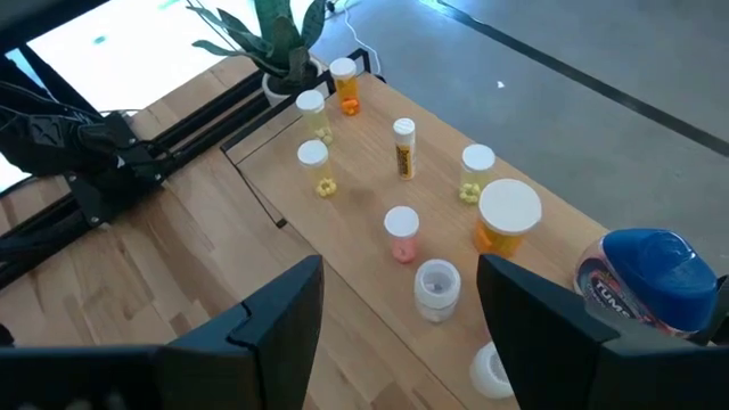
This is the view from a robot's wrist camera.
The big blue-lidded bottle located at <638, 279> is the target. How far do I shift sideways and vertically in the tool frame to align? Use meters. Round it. The sideways and vertical offset from the gripper's axis to the big blue-lidded bottle located at <638, 279> is 0.15 meters right and 0.06 meters down.
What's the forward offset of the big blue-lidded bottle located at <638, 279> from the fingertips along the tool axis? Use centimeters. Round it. Roughly 10 centimeters ahead of the tips.
